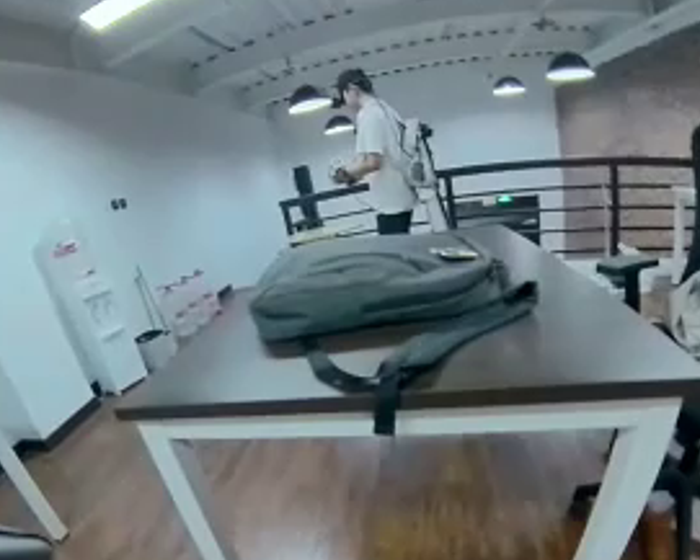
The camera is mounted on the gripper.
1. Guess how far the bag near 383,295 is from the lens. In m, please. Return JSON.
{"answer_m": 0.605}
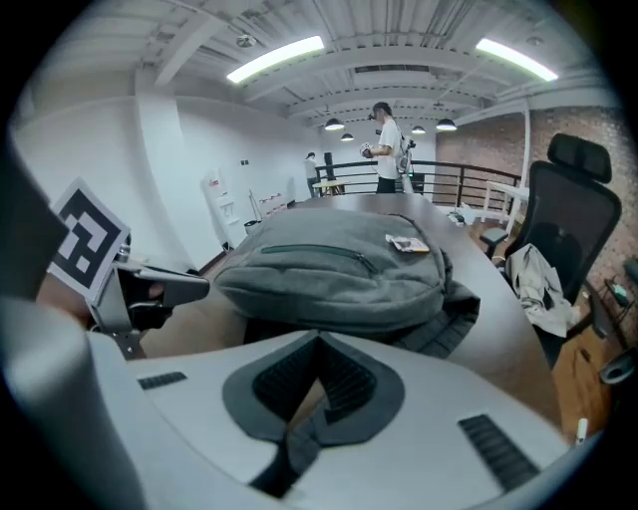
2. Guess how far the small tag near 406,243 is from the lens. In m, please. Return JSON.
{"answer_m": 0.249}
